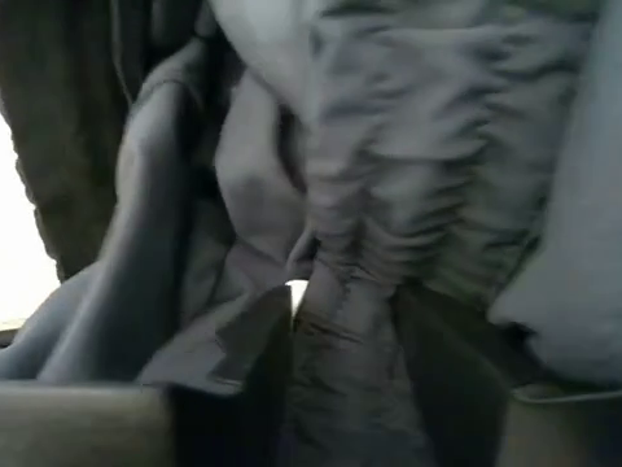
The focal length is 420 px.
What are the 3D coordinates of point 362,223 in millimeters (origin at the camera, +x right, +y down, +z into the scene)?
(11, -2, 91)

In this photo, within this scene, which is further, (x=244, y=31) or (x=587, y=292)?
(x=244, y=31)

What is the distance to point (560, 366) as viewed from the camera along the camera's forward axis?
7.3cm

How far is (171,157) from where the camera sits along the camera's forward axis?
10.4 centimetres

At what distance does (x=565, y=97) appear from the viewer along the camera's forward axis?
7.4 cm

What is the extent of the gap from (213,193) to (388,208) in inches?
2.13

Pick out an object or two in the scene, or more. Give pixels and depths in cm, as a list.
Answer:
- black garment (345, 292): 9.7 cm

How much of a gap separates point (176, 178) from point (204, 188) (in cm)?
1.1

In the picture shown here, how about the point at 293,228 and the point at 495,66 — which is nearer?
the point at 495,66

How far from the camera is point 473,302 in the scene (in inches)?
3.58

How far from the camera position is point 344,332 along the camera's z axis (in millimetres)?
94

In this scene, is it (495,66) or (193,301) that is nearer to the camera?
(495,66)

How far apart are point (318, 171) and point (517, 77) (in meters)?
0.040

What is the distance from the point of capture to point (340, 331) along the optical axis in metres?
0.095

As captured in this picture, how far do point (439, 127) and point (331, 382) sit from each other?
6.0 cm

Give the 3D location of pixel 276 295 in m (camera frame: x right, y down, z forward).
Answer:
(-0.008, 0.014, 0.094)

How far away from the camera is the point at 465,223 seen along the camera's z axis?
0.283 ft

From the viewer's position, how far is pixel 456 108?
3.03 inches
